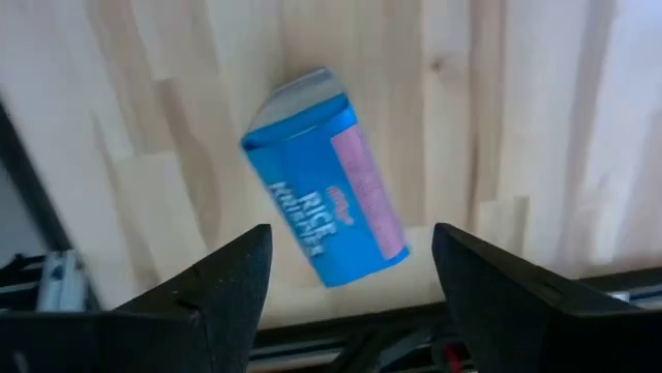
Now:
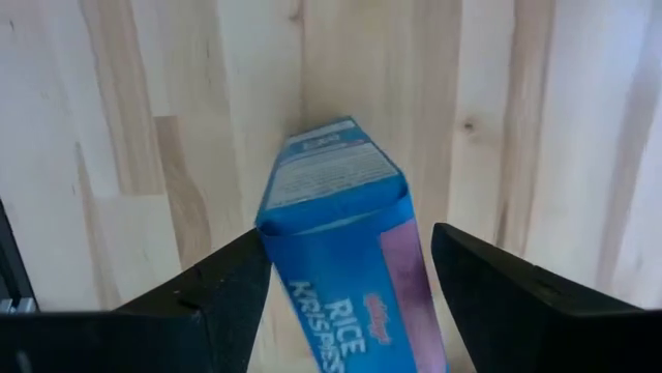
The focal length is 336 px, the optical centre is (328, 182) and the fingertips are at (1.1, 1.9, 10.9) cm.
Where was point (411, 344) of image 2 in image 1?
[368, 222]
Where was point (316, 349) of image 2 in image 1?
[299, 237]
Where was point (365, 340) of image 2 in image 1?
[333, 223]
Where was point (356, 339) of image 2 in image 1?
[326, 223]
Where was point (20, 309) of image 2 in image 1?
[63, 262]
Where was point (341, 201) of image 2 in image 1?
[301, 118]
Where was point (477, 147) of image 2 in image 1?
[445, 85]
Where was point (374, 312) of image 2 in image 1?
[336, 199]
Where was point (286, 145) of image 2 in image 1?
[269, 96]
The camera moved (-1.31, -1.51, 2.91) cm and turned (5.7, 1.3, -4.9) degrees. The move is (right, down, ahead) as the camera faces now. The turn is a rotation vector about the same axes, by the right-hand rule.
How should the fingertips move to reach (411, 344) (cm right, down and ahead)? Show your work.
Same point in image 1: (368, 222)
Lens distortion: small
With the camera's turn undone = (368, 222) rotated by (-5.7, -1.3, 4.9) degrees = (356, 259)
Parallax in y = 259 - 344 = -85 px
Pixels from centre = 259 - 182 = 77 px
Depth = (focal length * move down - pixels from centre * move ahead) / parallax = (336 * (-1.51) - 77 * 2.91) / (-85) = (-507.36 - 224.07) / (-85) = -731.43 / (-85) = 8.6 cm
Right of the camera = (x - centre x) * depth / focal length = (411 - 328) * 8.6 / 336 = 2.1 cm
Down from the camera = (y - centre y) * depth / focal length = (344 - 182) * 8.6 / 336 = 4.1 cm
Offset = (right, down, depth) - fingertips = (2.1, 4.1, 8.6) - (1.1, 1.9, 10.9) = (1.0, 2.2, -2.3) cm
Between the fingers? maybe
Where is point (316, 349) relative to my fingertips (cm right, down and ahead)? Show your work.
Same point in image 1: (299, 237)
Lens distortion: small
With the camera's turn undone = (299, 237) rotated by (-5.7, -1.3, 4.9) degrees = (284, 269)
Parallax in y = 269 - 349 = -80 px
Pixels from centre = 269 - 182 = 87 px
Depth = (focal length * move down - pixels from centre * move ahead) / parallax = (336 * (-1.51) - 87 * 2.91) / (-80) = (-507.36 - 253.17) / (-80) = -760.53 / (-80) = 9.5 cm
Right of the camera = (x - centre x) * depth / focal length = (316 - 328) * 9.5 / 336 = -0.3 cm
Down from the camera = (y - centre y) * depth / focal length = (349 - 182) * 9.5 / 336 = 4.7 cm
Offset = (right, down, depth) - fingertips = (-0.3, 4.7, 9.5) - (1.1, 1.9, 10.9) = (-1.4, 2.8, -1.4) cm
Between the fingers? no
